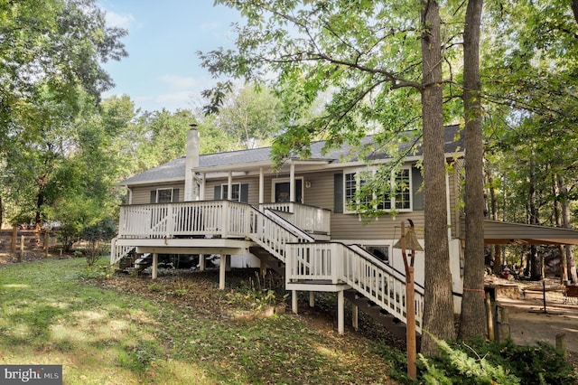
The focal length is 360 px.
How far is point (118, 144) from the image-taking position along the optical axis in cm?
3084

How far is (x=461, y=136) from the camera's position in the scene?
13.2m

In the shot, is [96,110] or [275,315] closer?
[275,315]

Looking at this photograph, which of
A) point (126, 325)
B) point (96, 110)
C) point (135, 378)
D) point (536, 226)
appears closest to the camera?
point (135, 378)

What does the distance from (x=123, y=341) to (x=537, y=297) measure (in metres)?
18.0

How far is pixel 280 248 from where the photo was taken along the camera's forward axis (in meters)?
9.50

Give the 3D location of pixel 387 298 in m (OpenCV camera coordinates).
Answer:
(2.12, 2.28, 7.83)

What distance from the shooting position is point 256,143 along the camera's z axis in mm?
37094

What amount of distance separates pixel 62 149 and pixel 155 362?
21497mm

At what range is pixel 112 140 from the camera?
28469mm

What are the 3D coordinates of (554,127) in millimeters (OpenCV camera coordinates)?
(5180, -1262, 7125)

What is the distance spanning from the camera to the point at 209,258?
14188 millimetres

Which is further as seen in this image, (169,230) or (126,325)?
(169,230)

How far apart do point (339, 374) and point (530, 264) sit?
23404 mm

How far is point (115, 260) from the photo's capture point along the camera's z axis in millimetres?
11508

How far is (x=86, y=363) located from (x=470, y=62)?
26.9ft

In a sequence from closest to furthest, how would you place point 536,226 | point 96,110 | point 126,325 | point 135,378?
point 135,378 < point 126,325 < point 536,226 < point 96,110

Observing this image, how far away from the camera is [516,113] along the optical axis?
1144cm

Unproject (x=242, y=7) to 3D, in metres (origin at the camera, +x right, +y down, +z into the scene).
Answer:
(-0.95, -3.78, 7.46)

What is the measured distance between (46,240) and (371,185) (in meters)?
16.0

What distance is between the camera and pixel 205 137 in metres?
33.4

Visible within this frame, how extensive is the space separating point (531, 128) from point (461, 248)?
244 inches

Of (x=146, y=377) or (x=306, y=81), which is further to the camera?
(x=306, y=81)
